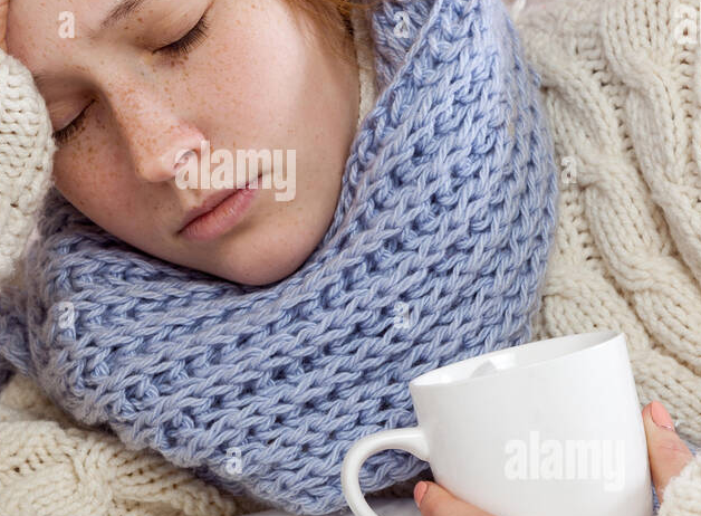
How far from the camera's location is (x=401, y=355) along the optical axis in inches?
32.0

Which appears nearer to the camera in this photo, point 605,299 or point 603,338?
point 603,338

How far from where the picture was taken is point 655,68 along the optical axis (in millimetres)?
855

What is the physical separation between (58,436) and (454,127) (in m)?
0.34

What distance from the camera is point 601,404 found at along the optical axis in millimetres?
625

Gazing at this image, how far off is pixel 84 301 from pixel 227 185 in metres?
0.13

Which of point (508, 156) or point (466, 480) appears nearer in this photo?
point (466, 480)

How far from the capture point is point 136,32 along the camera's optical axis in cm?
78

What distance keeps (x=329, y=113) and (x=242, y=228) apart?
99 mm

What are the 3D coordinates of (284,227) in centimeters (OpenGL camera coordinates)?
(-4, 2, -85)

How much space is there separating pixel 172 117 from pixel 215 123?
0.03 metres

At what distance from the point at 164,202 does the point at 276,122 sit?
0.29 feet

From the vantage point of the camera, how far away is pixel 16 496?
86cm

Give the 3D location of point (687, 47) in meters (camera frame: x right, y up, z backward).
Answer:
(0.21, 0.14, -0.86)

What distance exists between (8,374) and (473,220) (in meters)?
0.41

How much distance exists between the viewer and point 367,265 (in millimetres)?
807

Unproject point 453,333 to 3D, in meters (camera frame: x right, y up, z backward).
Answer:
(0.06, -0.05, -0.82)

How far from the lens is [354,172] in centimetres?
84

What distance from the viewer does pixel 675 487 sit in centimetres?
64

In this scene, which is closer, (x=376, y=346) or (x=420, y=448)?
(x=420, y=448)

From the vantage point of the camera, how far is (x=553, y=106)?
0.95 metres
